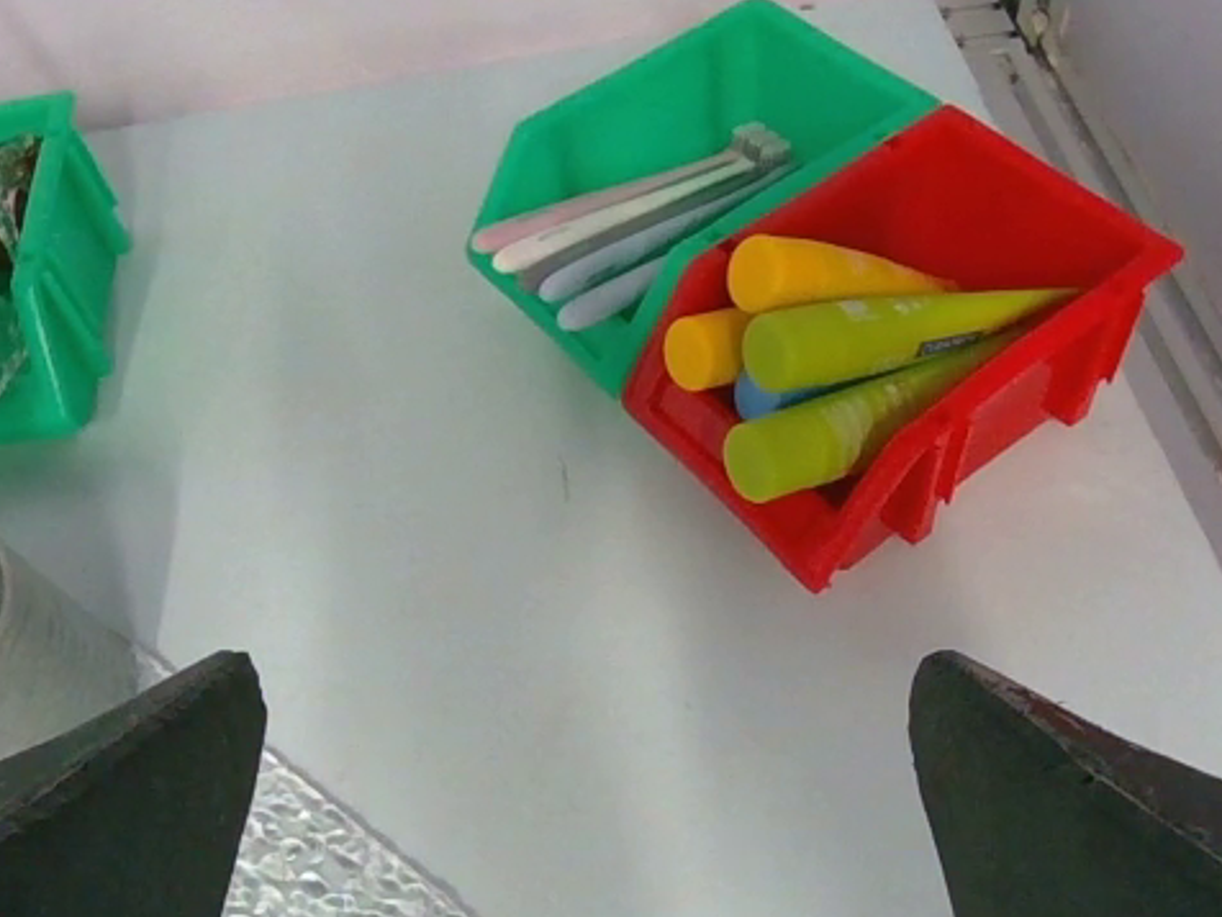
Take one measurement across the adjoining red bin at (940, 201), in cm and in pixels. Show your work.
Real size ≈ 18.1 cm
Edges: (703, 479), (1081, 191)
Size in pixels = √((1081 − 703)² + (479 − 191)²) = 475 px
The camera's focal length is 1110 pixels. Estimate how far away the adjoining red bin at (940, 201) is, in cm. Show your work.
Distance = focal length × real size / size in pixels = 1110 × 18.1 / 475 = 42.3 cm
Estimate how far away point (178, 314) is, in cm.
56.3
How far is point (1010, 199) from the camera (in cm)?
43.8
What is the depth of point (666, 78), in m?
0.518
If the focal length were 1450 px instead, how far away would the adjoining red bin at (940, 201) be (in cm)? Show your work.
Distance = focal length × real size / size in pixels = 1450 × 18.1 / 475 = 55.3 cm
